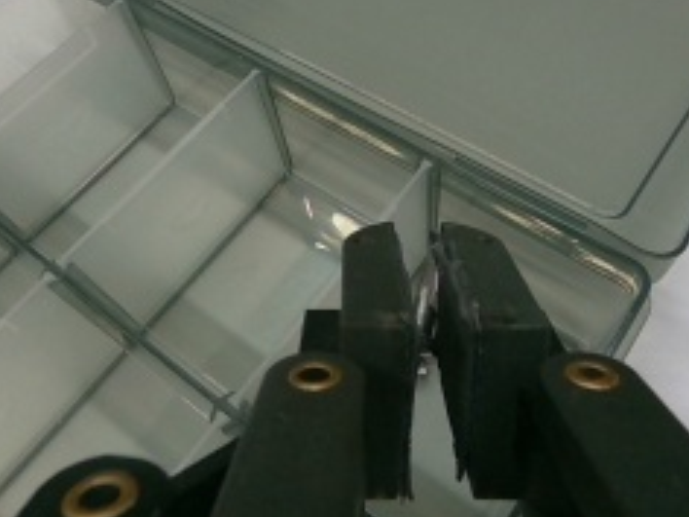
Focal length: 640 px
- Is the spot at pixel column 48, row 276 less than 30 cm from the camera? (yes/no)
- yes
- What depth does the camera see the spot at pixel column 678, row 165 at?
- Close to 17 cm.
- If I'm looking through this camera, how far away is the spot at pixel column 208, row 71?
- About 18 cm from the camera.
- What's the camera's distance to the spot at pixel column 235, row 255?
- 17 cm or so.
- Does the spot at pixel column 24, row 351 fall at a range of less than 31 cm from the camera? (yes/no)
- yes
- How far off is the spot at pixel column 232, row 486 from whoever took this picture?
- That's 6 cm.
